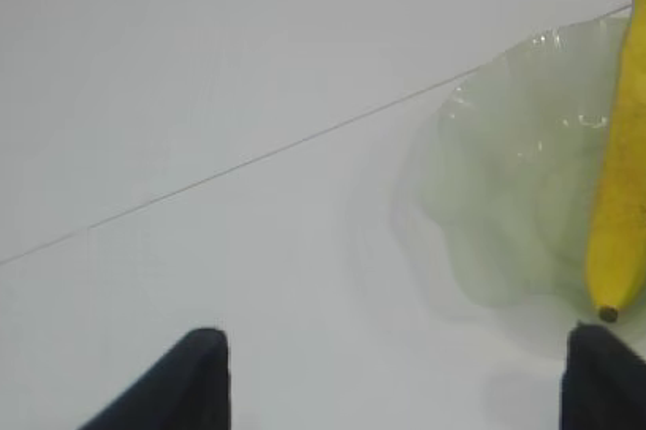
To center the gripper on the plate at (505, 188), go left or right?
Right
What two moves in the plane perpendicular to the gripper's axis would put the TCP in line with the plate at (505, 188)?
0.077 m right / 0.114 m down
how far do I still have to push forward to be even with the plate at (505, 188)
0.366 m
